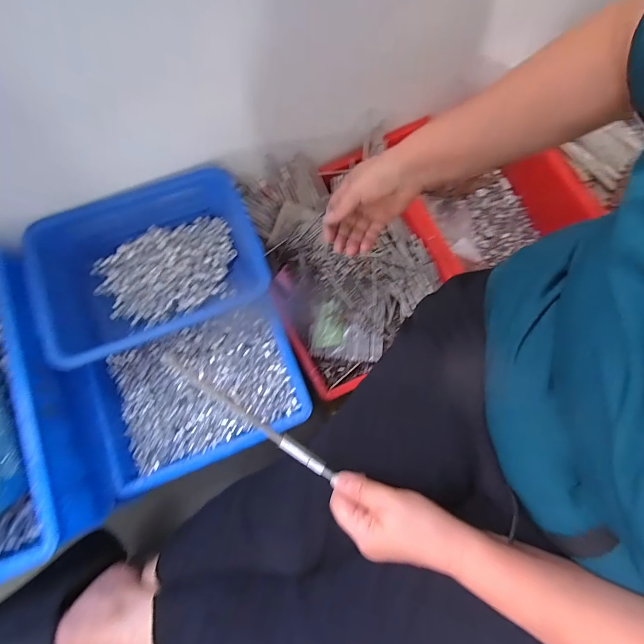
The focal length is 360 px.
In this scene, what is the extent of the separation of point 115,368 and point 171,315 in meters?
0.128

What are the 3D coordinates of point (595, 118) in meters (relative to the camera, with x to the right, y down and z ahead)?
(0.241, -0.179, 0.315)

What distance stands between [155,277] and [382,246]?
396mm

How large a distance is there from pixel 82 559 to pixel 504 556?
24.00 inches

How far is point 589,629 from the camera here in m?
0.261

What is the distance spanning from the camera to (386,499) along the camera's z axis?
0.325m

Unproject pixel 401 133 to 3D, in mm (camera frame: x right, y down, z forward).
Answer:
(154, -366, 694)

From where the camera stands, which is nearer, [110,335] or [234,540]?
[234,540]

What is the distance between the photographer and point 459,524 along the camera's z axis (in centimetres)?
31.0

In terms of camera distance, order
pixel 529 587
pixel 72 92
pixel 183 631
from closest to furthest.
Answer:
pixel 529 587, pixel 183 631, pixel 72 92

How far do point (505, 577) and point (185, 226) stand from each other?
61.9 cm

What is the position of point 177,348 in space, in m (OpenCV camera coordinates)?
(-0.240, 0.044, 0.594)

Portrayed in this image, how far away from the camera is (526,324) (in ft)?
1.055

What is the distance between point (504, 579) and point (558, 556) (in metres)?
0.063

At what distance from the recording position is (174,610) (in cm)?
45.9

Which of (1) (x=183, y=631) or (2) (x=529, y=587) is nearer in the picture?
(2) (x=529, y=587)

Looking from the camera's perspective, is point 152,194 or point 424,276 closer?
point 152,194

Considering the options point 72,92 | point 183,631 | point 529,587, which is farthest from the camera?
point 72,92

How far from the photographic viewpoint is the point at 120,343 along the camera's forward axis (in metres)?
0.487

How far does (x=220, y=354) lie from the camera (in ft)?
1.927

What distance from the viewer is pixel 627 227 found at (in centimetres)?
17.2

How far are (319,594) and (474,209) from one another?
779mm

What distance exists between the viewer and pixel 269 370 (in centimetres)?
57.9
